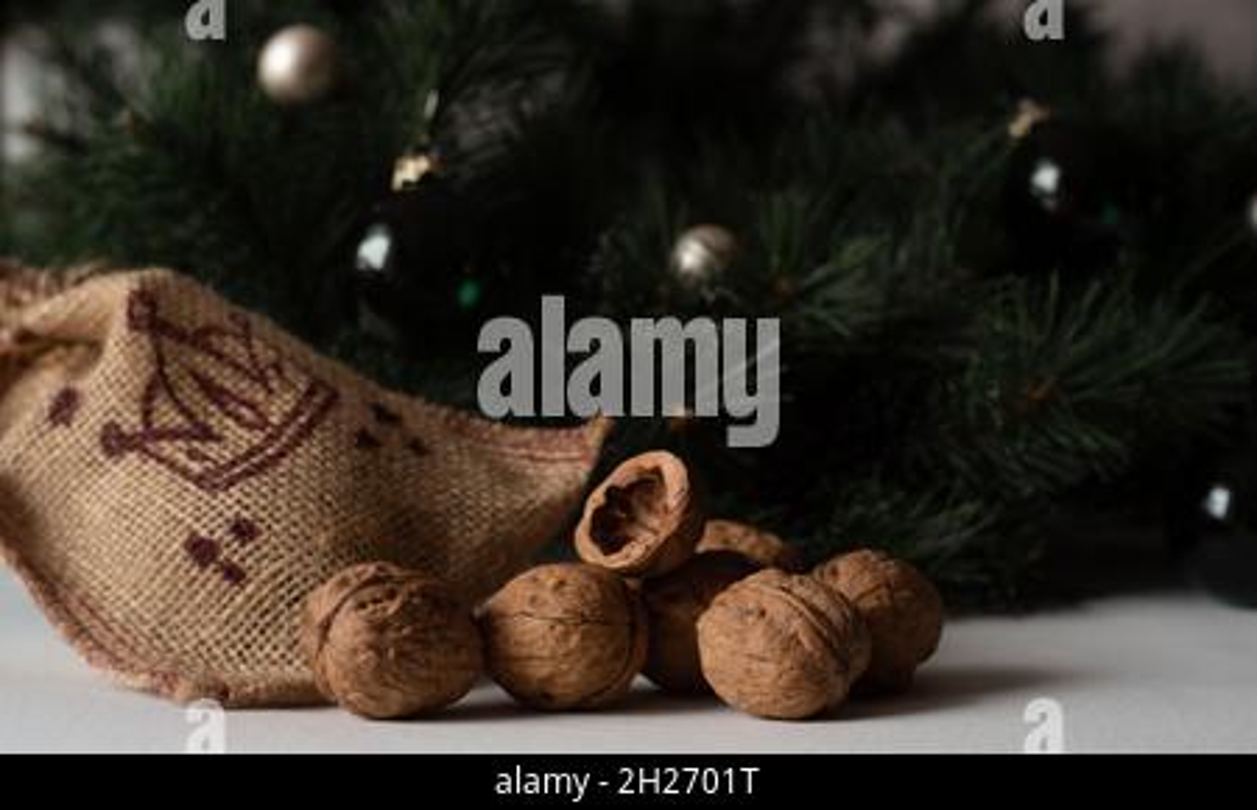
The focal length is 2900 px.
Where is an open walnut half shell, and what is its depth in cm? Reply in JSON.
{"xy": [641, 518], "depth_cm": 76.5}
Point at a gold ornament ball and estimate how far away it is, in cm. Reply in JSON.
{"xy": [300, 65], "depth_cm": 88.6}
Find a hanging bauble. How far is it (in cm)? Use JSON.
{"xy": [417, 263], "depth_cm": 86.0}
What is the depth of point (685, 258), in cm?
87.4
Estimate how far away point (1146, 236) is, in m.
0.948
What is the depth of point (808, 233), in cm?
87.1
